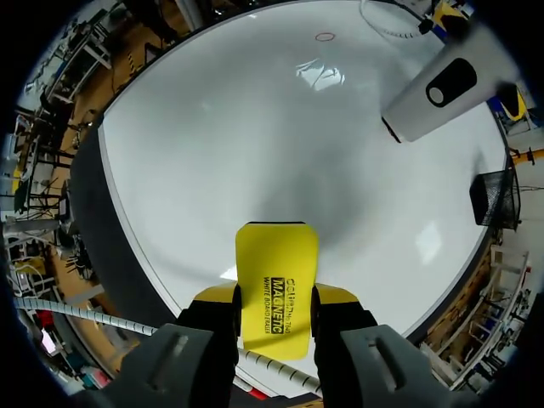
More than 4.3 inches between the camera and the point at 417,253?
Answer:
yep
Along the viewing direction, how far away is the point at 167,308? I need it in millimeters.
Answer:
Close to 171 millimeters.
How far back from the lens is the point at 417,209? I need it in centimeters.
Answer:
About 16.3 centimeters.
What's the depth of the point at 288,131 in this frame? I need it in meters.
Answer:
Somewhere near 0.167 meters.
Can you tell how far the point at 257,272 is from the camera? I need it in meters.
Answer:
It's roughly 0.093 meters from the lens.
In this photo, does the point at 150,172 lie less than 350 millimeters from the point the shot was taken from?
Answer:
yep
